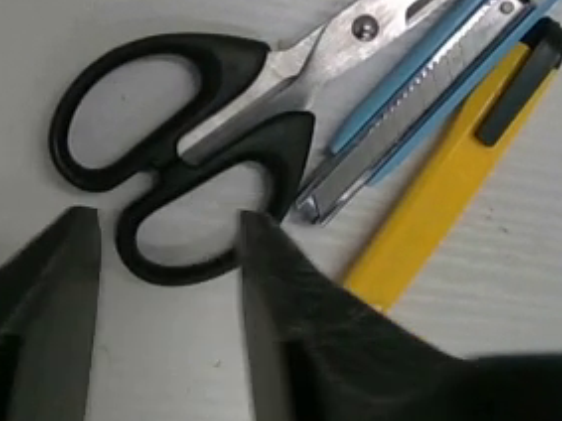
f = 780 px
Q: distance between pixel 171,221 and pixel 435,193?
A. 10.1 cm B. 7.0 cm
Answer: B
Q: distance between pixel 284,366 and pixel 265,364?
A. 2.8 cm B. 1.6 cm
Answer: A
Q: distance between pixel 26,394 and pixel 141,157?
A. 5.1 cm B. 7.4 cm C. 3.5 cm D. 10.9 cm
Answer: D
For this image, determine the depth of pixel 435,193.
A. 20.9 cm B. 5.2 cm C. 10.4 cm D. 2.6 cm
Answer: A
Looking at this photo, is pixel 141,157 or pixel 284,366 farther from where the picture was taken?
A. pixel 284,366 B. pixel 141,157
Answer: B
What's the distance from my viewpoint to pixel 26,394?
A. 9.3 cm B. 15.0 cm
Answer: A
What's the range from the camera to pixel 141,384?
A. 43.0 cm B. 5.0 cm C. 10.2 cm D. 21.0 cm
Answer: D
